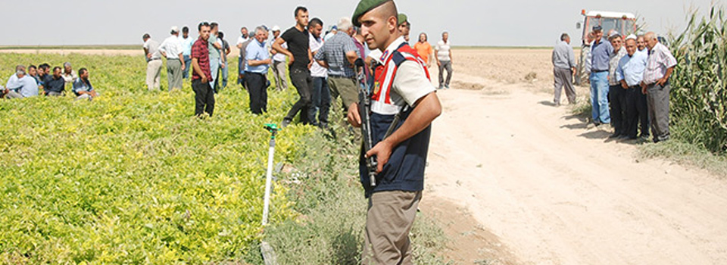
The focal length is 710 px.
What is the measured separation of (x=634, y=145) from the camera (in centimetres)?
1107

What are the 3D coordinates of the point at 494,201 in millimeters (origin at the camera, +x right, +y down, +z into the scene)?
(1578, 828, 8531)

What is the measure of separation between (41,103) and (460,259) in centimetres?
1100

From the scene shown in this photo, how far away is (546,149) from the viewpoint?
11.6 metres

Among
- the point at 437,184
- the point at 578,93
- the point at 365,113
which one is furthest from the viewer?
the point at 578,93

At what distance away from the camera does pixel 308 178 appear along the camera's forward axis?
7.30 meters

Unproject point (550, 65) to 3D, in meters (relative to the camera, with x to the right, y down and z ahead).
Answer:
(12.24, -4.38, 46.09)

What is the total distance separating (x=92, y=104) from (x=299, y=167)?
7513 millimetres

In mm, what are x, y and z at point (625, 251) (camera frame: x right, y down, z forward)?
(2467, 1124, 6656)

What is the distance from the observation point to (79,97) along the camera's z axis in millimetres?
16016

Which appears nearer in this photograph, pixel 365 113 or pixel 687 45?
pixel 365 113

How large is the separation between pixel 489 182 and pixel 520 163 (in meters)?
1.33

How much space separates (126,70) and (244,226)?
2443 centimetres

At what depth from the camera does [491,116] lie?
49.9ft

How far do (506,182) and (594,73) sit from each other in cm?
466

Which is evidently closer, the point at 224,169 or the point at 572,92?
the point at 224,169

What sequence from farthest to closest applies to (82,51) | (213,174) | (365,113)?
(82,51)
(213,174)
(365,113)

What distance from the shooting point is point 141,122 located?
11211 mm

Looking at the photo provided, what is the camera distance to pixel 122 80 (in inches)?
853

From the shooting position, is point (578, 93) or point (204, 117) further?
point (578, 93)

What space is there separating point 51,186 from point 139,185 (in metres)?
0.82

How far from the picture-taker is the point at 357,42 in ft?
31.8

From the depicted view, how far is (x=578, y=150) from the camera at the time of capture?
11445 mm
